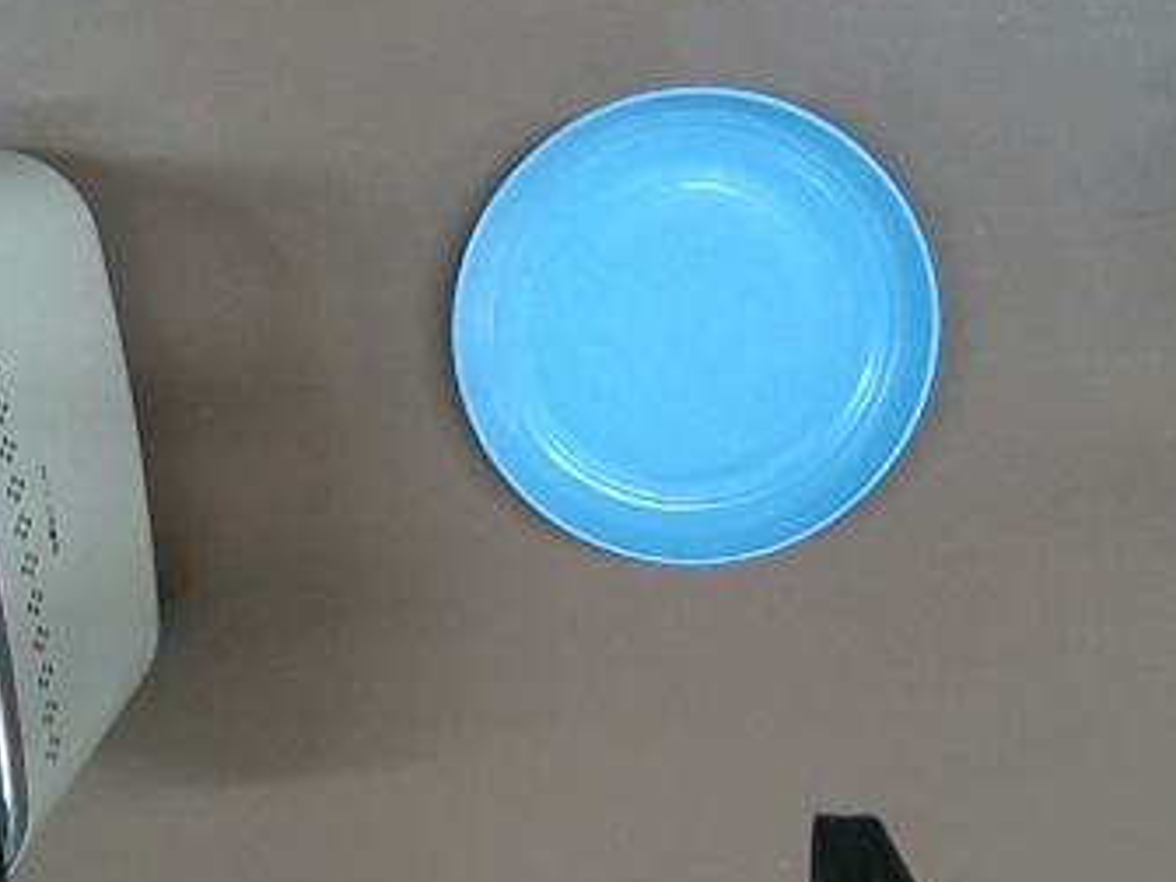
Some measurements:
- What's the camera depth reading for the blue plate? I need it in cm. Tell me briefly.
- It's about 56.9 centimetres away.
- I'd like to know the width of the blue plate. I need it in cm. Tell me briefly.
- It measures about 19.9 centimetres.
